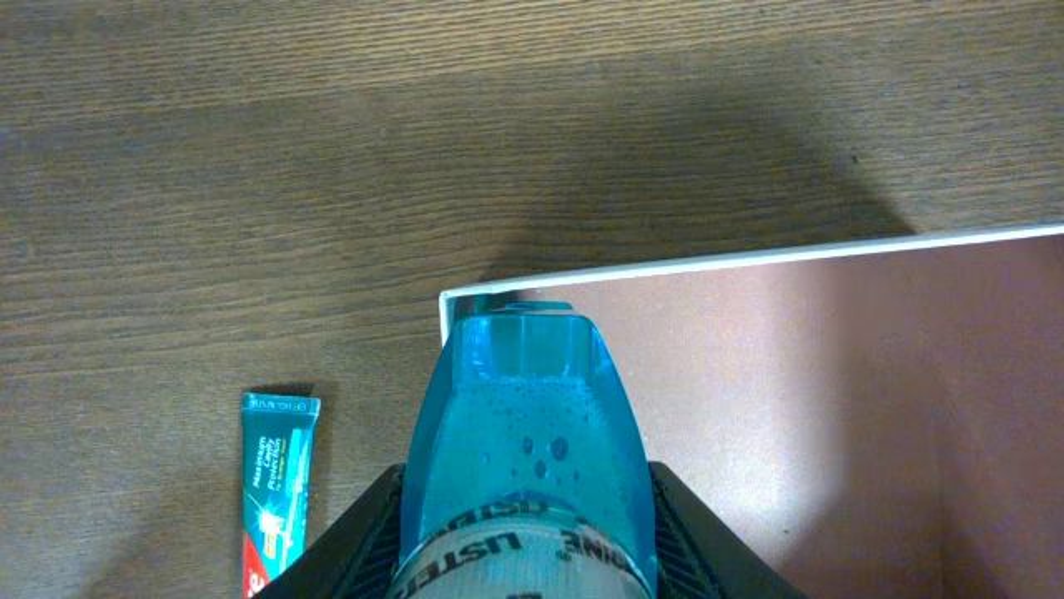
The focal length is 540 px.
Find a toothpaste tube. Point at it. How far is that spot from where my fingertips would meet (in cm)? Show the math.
Where the fingertips would meet: pixel (528, 492), depth ≈ 9.5 cm
Toothpaste tube: pixel (278, 415), depth ≈ 22.2 cm
Ahead = object depth - fingertip depth = 22.2 - 9.5 = 12.7 cm
Right of the fingertips ≈ -10.5 cm
Down from the fingertips ≈ 1.4 cm
Straight-line distance = √(ahead² + right² + down²) = √(12.7² + (-10.5)² + 1.4²) = 16.5 cm
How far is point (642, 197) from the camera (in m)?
0.226
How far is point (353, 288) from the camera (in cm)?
22.8
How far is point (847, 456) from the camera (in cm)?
23.2
